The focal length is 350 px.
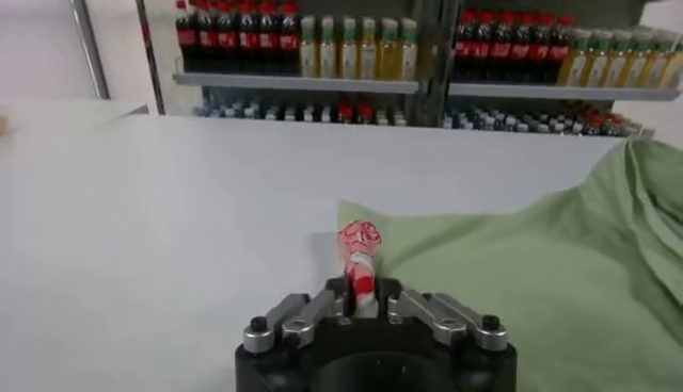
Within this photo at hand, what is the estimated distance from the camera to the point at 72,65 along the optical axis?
1.72 metres

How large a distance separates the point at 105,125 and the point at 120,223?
29.3 cm

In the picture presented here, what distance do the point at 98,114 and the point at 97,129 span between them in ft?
0.24

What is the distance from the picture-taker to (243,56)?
1226 mm

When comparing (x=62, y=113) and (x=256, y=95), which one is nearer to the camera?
(x=62, y=113)

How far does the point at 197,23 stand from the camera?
1.15m

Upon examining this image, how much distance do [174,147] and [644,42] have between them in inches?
61.02

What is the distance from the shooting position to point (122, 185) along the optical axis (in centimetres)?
35.7

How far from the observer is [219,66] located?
1.23m

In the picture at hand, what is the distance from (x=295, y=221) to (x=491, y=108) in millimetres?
1264

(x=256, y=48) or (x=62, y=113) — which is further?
(x=256, y=48)

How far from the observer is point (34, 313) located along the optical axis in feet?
0.70

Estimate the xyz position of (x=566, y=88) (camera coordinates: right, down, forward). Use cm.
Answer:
(76.7, -38.4, 120.4)

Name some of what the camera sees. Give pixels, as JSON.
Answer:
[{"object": "green cloth", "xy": [534, 277]}, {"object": "red-and-white checkered scrap", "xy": [360, 248]}]

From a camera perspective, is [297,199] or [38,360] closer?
[38,360]

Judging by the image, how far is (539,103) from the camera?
4.510ft

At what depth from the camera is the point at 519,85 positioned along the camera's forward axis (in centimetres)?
120.6

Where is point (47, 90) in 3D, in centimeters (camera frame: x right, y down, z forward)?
(-150.2, -55.4, 175.2)
